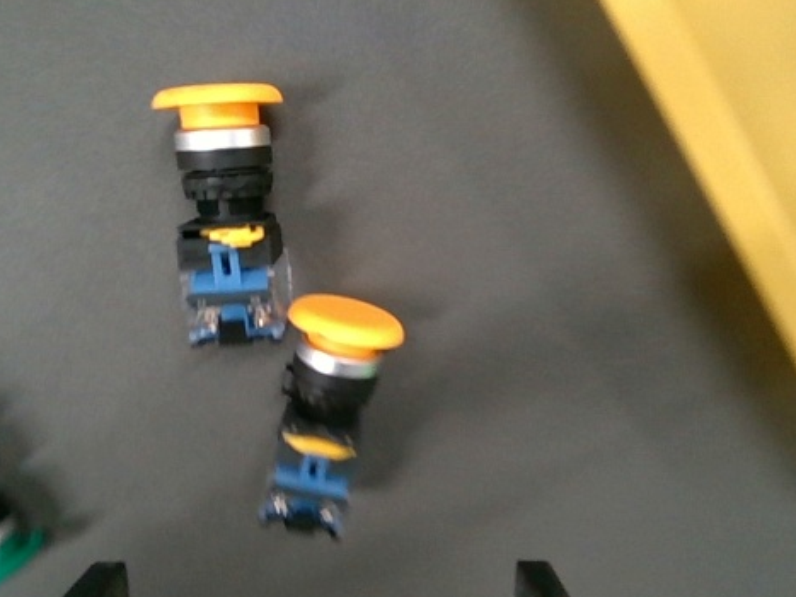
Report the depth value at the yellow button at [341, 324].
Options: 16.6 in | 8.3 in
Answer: 8.3 in
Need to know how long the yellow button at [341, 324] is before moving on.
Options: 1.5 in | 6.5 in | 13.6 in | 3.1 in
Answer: 1.5 in
